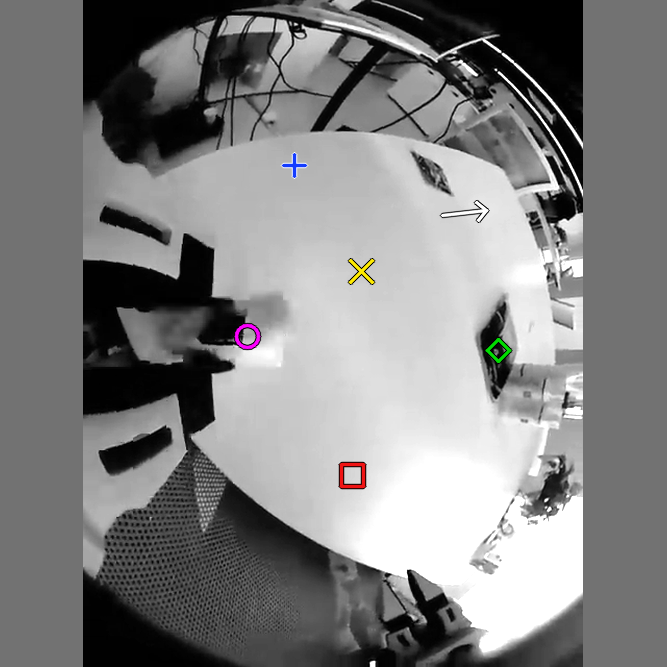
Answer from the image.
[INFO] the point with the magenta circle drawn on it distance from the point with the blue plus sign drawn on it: 14.4cm
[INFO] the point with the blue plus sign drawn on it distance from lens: 13.8cm
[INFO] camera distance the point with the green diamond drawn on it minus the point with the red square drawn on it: 10.7cm
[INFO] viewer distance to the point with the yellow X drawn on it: 16.0cm
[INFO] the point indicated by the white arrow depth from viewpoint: 29.3cm
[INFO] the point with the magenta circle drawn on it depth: 11.0cm
